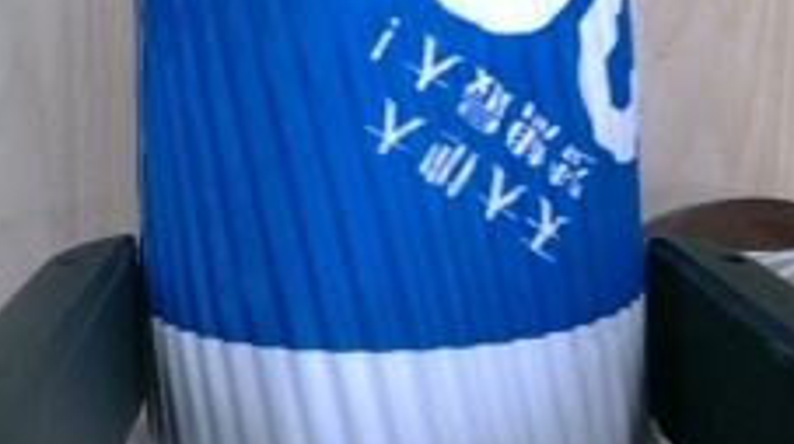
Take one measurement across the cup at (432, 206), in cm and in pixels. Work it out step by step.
Physical size ≈ 4.7 cm
Edges: (145, 206), (638, 206)
Size in the image = 638 − 145 = 493 px
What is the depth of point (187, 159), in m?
0.069
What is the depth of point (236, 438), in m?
0.068
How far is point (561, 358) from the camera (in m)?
0.068
